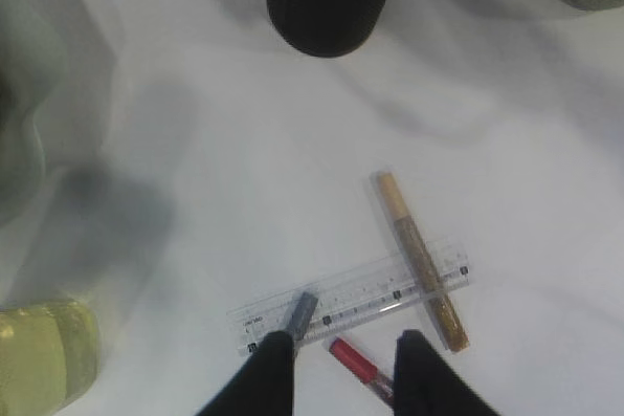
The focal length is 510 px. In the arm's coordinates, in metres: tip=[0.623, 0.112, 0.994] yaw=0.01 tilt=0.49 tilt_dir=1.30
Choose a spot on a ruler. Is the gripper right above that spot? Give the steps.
Ruler: at (351, 298)
Going straight down, the gripper lands at: (289, 312)
Offset right in the picture ≈ 0.041 m
Offset up in the picture ≈ 0.010 m
Picture right, in the arm's axes = (cos(yaw), sin(yaw)) = (cos(0.01), sin(0.01)) = (1.000, 0.010)
Picture up, in the arm's axes = (-sin(yaw), cos(yaw)) = (-0.010, 1.000)
Move = offset right × picture right + offset up × picture up = 0.041 × (1.000, 0.010) + 0.010 × (-0.010, 1.000) = (0.041, 0.010) m
Target = tip + move = (0.623, 0.112) + (0.041, 0.010) = (0.664, 0.122) m
Length of the move = √(0.041² + 0.010²) = 0.042 m
Lined up (within 0.02 m)? 0.042 ≥ 0.02, so no
